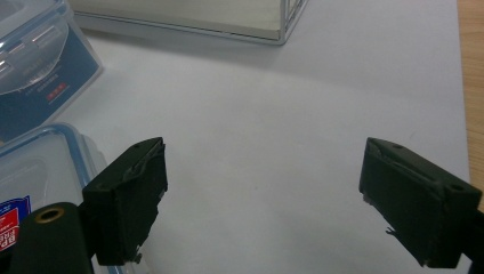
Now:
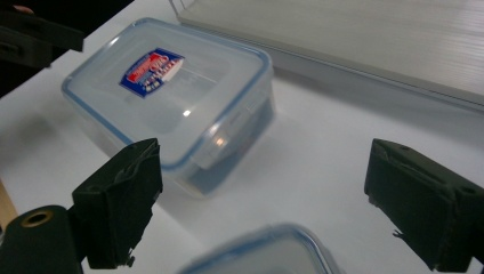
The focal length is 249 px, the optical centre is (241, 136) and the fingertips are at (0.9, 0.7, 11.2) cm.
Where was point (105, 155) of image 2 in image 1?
out of view
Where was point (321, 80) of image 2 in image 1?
[147, 38]
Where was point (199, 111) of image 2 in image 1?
out of view
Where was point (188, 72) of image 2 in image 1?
out of view
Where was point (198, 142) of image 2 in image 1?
out of view
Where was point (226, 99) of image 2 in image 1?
[6, 30]
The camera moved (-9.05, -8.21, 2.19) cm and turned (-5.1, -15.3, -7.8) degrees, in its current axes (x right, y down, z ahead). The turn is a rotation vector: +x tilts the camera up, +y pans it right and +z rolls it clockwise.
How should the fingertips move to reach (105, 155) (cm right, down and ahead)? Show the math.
Same point in image 1: out of view, so can't triangulate
Depth ≈ 27.6 cm
Right of the camera = (x − centre x) × depth ÷ focal length = (105 − 241) × 27.6 ÷ 249 = -15.1 cm
Down from the camera = (y − centre y) × depth ÷ focal length = (155 − 136) × 27.6 ÷ 249 = 2.1 cm
Offset = (right, down, depth) − fingertips = (-15.1, 2.1, 27.6) − (0.9, 0.7, 11.2) = (-16.0, 1.4, 16.4) cm
If I closed now, would that point be between the fingertips? no
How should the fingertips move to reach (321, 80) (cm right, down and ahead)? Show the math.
Same point in image 1: (147, 38)
Lens distortion: small
Without the rotation = (147, 38) rotated by (5.1, 15.3, 7.8) degrees = (230, 10)
Shift in x = 230 − 321 = -91 px
Pixels from centre = 230 − 241 = -11 px
Depth = (focal length × move right − pixels from centre × move ahead) ÷ shift = (249 × (-9.05) − (-11) × 2.19) ÷ (-91) = (-2253.45 − (-24.09)) ÷ (-91) = -2229.36 ÷ (-91) = 24.5 cm
Right of the camera = (x − centre x) × depth ÷ focal length = (321 − 241) × 24.5 ÷ 249 = 7.9 cm
Down from the camera = (y − centre y) × depth ÷ focal length = (80 − 136) × 24.5 ÷ 249 = -5.5 cm
Offset = (right, down, depth) − fingertips = (7.9, -5.5, 24.5) − (0.9, 0.7, 11.2) = (7.0, -6.2, 13.3) cm
If I closed now, would that point be between the fingertips? no
